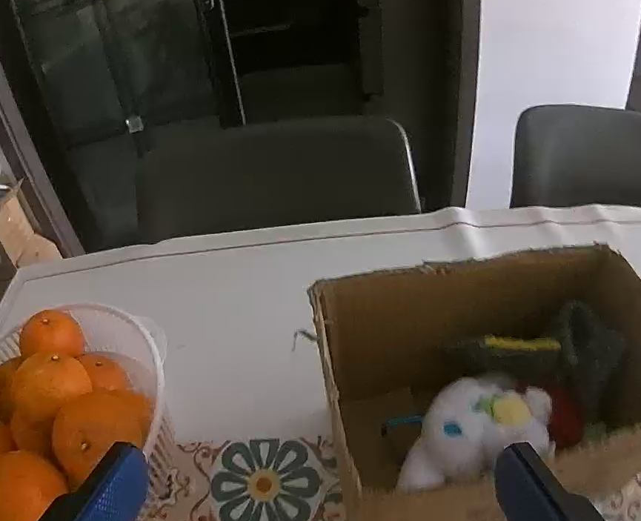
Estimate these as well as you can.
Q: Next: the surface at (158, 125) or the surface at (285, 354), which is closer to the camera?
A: surface at (285, 354)
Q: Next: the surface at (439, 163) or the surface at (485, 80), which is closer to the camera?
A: surface at (485, 80)
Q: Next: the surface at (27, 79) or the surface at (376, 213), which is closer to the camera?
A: surface at (376, 213)
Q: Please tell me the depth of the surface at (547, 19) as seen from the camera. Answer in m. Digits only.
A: 1.12
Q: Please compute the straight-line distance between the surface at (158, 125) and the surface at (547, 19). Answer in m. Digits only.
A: 1.28
